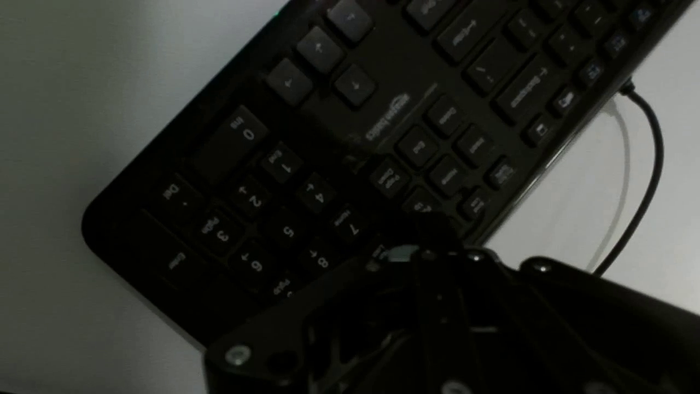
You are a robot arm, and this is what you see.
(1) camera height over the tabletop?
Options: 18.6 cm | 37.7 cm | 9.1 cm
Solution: 18.6 cm
